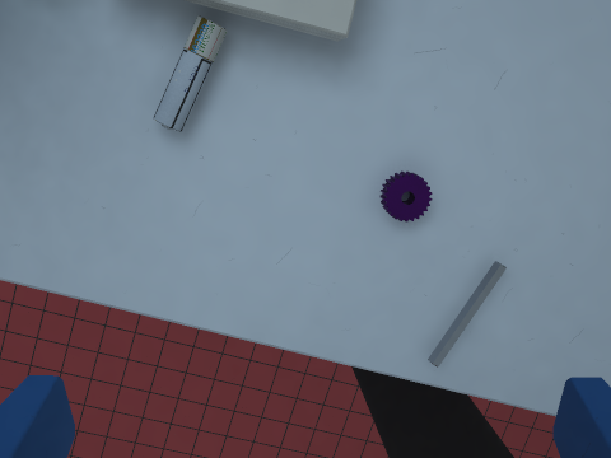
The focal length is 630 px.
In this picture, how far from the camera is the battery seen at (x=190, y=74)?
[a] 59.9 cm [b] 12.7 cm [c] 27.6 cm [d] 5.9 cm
[c]

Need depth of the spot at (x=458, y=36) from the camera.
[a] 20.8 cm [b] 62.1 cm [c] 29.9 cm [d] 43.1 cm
[c]

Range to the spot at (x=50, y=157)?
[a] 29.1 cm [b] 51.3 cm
[a]

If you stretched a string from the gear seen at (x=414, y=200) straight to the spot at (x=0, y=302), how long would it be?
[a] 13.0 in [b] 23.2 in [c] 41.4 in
[c]

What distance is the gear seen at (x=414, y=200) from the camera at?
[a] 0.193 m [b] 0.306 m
[b]

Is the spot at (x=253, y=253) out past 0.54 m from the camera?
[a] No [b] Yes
[a]

